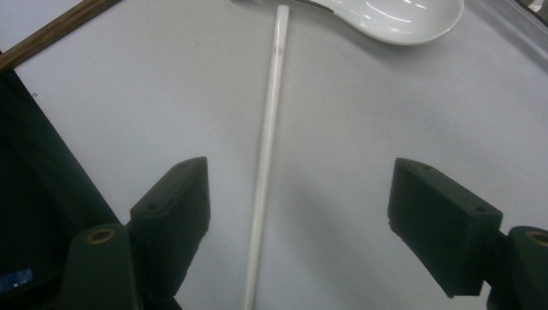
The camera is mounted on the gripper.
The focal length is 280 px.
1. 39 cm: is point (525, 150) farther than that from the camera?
nope
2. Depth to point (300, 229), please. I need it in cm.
15.2
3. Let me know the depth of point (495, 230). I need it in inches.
2.6
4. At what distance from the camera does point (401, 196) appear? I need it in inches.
3.6
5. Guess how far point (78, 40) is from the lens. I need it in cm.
17.7
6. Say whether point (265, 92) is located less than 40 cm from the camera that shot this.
yep
